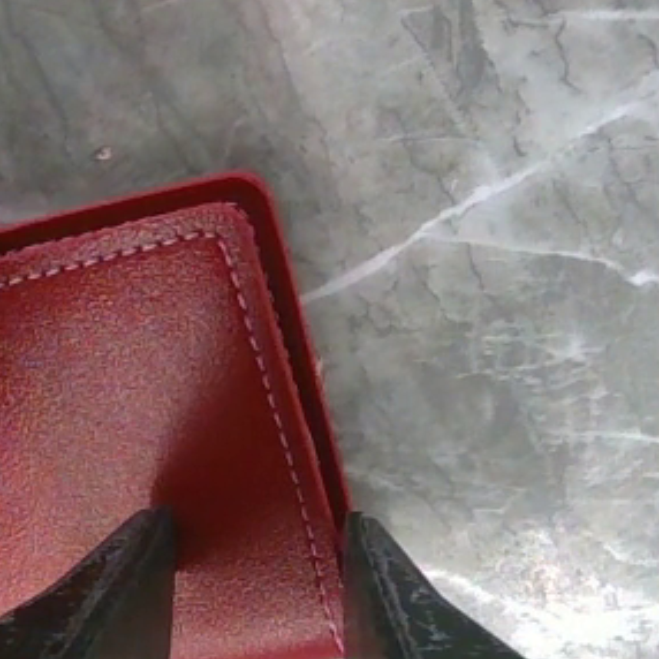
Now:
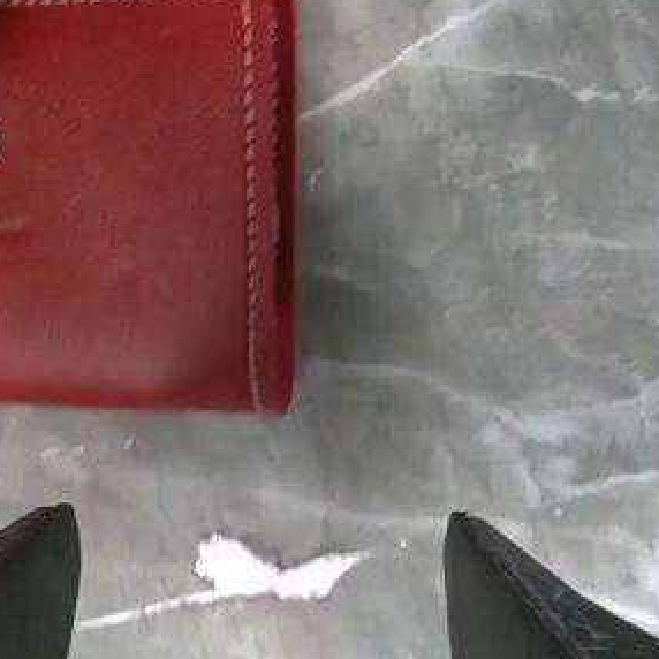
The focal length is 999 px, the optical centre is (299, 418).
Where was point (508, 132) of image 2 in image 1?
[548, 319]
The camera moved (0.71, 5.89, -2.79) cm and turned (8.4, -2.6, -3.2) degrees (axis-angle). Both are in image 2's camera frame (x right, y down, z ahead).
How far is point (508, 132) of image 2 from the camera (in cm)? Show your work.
Match in image 1: (548, 319)
Lens distortion: small
With the camera's turn undone = (548, 319) rotated by (-8.4, 2.6, 3.2) degrees = (597, 481)
Parallax in y = 481 - 132 = 349 px
Pixels from centre = 481 - 418 = 63 px
Depth = (focal length * move down - pixels from centre * move ahead) / parallax = (999 * 5.89 - 63 * (-2.79)) / 349 = (5884.11 - (-175.77)) / 349 = 6059.88 / 349 = 17.4 cm
